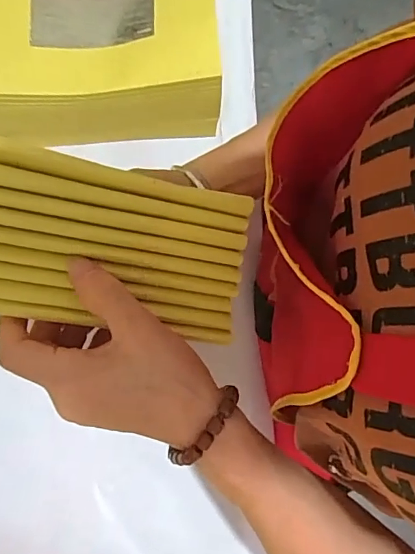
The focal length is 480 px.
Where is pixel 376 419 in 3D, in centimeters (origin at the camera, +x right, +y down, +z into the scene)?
(6.7, 5.7, 19.1)

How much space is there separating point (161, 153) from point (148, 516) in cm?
33.8

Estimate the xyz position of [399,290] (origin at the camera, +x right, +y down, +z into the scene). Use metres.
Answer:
(0.075, 0.005, 0.189)

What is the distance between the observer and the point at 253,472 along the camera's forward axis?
24.5 centimetres

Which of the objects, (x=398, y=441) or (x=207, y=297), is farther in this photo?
(x=207, y=297)

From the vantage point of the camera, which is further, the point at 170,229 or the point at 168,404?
the point at 170,229

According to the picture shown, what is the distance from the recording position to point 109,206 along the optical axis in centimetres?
25.5

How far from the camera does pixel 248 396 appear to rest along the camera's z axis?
387mm

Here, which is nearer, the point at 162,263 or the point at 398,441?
the point at 398,441

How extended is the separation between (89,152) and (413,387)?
388mm

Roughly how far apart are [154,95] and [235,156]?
0.290ft

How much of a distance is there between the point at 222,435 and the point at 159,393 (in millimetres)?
38

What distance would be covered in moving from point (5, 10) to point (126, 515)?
0.44m

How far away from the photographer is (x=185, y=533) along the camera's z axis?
417 millimetres

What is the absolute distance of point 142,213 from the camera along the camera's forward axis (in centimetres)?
26.0

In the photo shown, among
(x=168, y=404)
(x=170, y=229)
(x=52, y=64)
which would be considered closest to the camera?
(x=168, y=404)

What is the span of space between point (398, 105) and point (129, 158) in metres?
0.32

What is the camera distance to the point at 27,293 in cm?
24.7

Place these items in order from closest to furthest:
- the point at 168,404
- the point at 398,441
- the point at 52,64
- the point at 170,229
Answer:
the point at 398,441 → the point at 168,404 → the point at 170,229 → the point at 52,64

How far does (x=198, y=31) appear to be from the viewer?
389 mm

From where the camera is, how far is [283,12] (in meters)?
1.55

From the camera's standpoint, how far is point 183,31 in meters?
0.39

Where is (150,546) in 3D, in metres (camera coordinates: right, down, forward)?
(-0.049, 0.230, 0.407)
